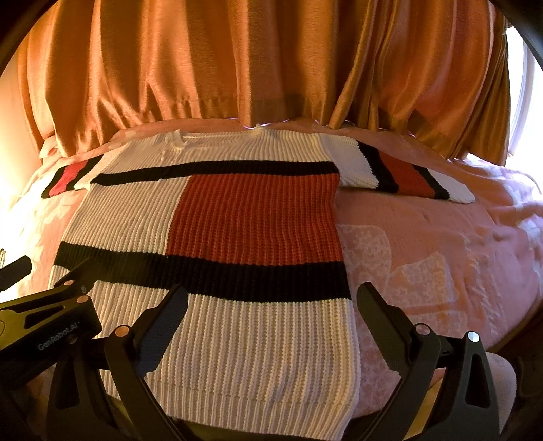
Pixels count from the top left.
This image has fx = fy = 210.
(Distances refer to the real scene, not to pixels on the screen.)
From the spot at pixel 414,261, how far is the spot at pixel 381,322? Approx. 0.231 meters.
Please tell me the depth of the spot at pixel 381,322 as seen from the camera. Approx. 0.079 meters.
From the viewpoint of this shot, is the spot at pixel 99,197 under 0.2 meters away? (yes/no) No.
